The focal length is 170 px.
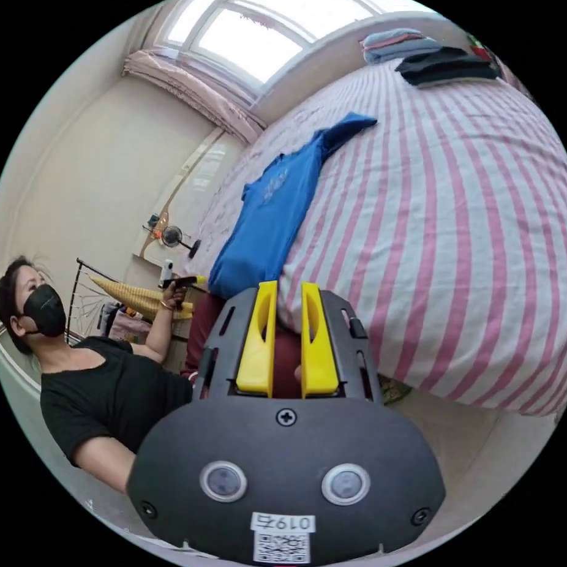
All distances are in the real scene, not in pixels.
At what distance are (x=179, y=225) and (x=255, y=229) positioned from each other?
220.8 centimetres

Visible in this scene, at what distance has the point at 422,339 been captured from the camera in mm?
157

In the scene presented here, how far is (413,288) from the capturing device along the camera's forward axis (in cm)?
17.8

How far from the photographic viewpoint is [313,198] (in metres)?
0.44

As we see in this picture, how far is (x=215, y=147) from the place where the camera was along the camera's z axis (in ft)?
7.36

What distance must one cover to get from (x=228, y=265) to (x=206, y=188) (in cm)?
236.1

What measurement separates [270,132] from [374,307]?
261.6cm

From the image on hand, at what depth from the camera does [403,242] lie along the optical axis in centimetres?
20.8

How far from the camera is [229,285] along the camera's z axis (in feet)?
2.09

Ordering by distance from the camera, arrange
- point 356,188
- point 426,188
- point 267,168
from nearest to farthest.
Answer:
point 426,188
point 356,188
point 267,168

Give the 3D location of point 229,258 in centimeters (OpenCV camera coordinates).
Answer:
(-22.4, -10.3, 68.8)

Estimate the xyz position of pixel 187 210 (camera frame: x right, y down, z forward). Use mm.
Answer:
(-1434, -1074, 2206)

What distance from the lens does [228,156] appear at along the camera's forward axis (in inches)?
93.43

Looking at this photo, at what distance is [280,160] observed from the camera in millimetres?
816

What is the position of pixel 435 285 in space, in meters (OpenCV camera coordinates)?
(0.179, 0.002, 0.156)

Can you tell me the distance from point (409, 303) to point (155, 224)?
9.295 feet

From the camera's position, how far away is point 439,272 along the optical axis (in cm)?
15.5

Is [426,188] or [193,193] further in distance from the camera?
[193,193]

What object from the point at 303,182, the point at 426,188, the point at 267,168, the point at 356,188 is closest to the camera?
the point at 426,188

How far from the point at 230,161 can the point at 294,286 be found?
10.009 feet

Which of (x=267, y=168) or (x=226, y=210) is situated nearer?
(x=267, y=168)

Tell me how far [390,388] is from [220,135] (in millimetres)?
3788

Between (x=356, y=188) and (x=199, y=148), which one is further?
(x=199, y=148)
